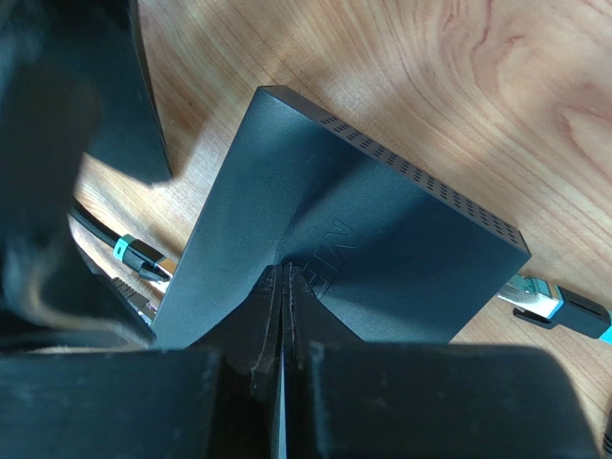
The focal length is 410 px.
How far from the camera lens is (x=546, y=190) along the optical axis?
0.14 meters

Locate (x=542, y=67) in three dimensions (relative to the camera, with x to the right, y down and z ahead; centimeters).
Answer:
(7.2, -4.9, 12.8)

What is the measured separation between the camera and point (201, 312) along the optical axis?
166 mm

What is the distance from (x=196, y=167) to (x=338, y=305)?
85 mm

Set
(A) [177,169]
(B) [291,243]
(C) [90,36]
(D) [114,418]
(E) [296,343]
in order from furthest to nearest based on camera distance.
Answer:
(A) [177,169]
(B) [291,243]
(C) [90,36]
(E) [296,343]
(D) [114,418]

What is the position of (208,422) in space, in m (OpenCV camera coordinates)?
(-0.008, 0.016, 0.034)

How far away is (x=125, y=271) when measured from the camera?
0.21 meters

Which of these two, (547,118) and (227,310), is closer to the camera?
(547,118)

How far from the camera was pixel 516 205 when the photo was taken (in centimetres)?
14.4

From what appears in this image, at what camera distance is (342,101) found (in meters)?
0.15

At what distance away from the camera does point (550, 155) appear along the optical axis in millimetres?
136

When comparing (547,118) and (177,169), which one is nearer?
(547,118)

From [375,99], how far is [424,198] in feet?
0.14

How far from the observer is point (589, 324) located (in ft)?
0.46

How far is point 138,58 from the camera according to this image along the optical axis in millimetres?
125

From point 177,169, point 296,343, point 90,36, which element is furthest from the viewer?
point 177,169

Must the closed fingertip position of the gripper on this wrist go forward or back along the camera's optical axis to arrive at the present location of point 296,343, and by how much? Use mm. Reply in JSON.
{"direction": "back", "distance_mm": 70}

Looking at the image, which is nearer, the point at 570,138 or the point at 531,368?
the point at 531,368

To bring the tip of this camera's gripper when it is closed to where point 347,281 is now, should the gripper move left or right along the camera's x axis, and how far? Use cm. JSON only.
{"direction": "right", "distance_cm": 2.3}

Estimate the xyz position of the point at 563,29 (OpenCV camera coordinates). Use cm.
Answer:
(7.6, -5.9, 12.4)

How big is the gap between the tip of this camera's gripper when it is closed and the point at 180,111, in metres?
0.08

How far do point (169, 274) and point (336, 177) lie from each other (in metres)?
0.09

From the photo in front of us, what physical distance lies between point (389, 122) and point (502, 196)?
0.152 ft

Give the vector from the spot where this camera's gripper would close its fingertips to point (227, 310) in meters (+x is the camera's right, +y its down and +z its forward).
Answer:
(-0.022, 0.015, 0.013)

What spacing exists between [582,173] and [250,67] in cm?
11.9

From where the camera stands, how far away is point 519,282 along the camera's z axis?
145 mm
